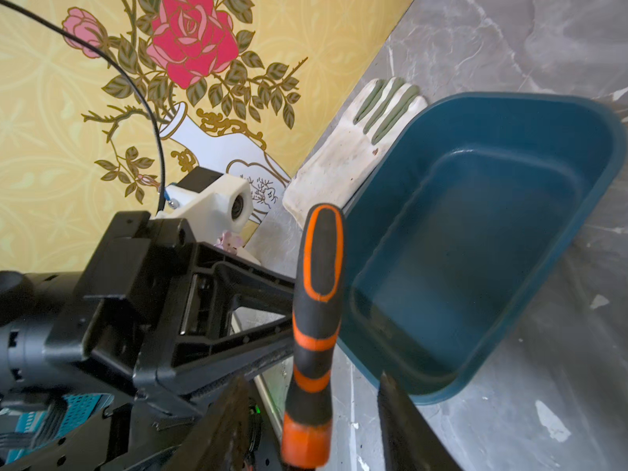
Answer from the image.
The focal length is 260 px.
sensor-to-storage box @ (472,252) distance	0.248 m.
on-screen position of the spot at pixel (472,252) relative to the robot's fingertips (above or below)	Above.
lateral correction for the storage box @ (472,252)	Right: 0.153 m.
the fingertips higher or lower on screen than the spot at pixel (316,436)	Higher.
